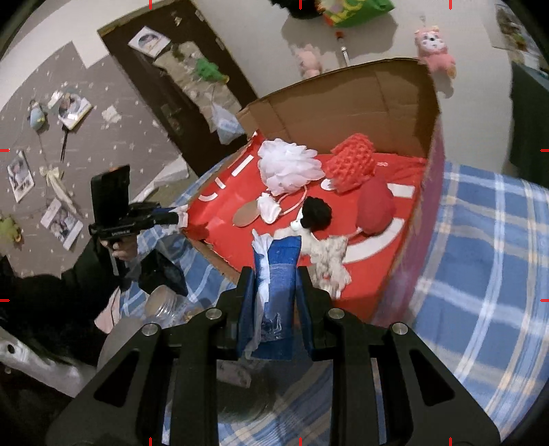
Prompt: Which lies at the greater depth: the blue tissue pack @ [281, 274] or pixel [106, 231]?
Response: pixel [106, 231]

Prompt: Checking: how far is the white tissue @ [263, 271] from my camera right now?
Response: 11.6 cm

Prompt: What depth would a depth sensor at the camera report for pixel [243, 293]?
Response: 9.3 cm

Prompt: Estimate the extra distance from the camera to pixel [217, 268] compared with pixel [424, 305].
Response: 9.7 cm

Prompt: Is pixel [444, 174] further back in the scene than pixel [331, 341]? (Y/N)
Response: Y

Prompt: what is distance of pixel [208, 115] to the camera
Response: 135.6 cm

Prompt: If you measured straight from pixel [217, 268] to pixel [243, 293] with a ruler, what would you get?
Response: 14.0 cm

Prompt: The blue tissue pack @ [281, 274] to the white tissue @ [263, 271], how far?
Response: 1.1 cm

